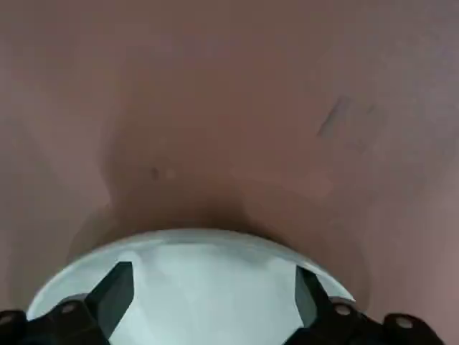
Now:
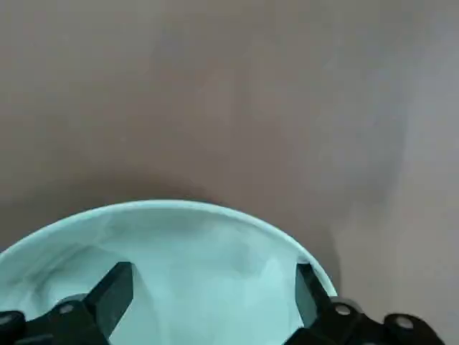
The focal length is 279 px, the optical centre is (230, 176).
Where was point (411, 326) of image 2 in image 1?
on the gripper
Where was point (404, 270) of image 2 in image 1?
out of view
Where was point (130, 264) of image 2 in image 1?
on the gripper
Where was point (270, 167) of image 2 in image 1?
out of view
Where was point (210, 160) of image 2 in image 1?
out of view
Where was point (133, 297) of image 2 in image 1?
moved
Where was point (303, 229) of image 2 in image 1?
out of view
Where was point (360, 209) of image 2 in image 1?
out of view
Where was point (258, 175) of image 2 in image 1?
out of view
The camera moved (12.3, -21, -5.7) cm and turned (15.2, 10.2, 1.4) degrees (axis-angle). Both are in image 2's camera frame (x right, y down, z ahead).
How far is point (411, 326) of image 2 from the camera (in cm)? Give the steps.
In image 1: it moves with the camera, so can't triangulate
Depth ≈ 8.6 cm
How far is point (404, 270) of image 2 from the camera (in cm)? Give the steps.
In image 1: out of view, so can't triangulate
Depth ≈ 17.9 cm
